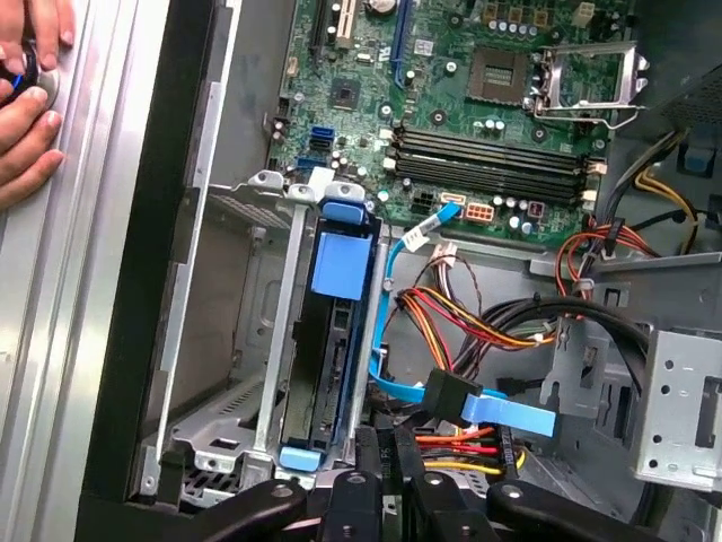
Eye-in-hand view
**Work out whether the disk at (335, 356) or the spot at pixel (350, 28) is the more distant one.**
The spot at pixel (350, 28) is farther.

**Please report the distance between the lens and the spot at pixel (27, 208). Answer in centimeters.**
Roughly 36.4 centimeters.

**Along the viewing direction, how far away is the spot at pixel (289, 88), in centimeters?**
I'd say 33.9 centimeters.

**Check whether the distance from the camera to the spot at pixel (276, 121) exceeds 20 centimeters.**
Yep

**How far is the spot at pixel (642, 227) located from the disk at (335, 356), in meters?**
About 0.272 meters apart.

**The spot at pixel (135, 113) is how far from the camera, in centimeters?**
The spot at pixel (135, 113) sits about 36.4 centimeters away.

